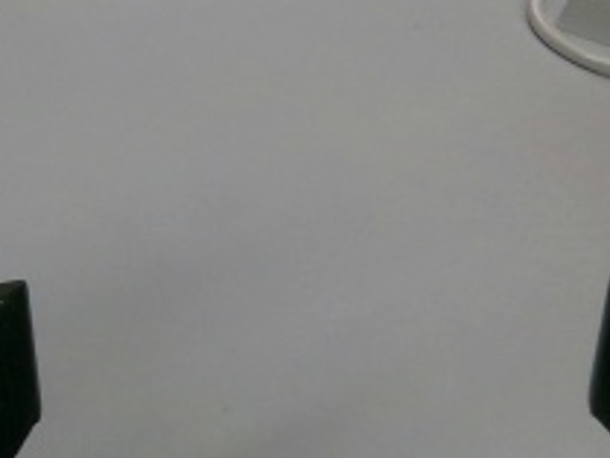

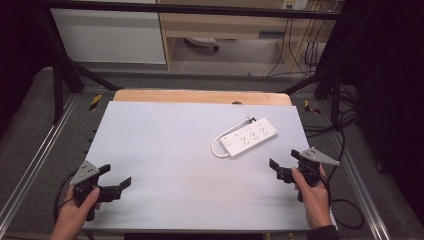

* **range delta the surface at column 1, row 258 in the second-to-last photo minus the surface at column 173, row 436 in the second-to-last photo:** 31 mm
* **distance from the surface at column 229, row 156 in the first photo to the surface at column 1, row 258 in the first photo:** 95 mm
